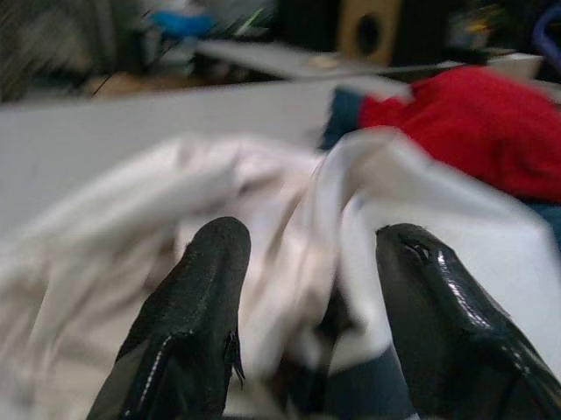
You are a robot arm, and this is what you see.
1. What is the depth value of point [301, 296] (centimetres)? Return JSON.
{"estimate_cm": 12.2}
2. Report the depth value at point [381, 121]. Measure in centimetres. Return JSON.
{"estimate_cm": 39.7}
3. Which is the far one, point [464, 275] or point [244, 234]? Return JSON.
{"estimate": "point [244, 234]"}
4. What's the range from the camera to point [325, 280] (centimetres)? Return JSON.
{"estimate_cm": 12.3}
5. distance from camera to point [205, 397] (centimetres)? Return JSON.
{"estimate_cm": 6.7}
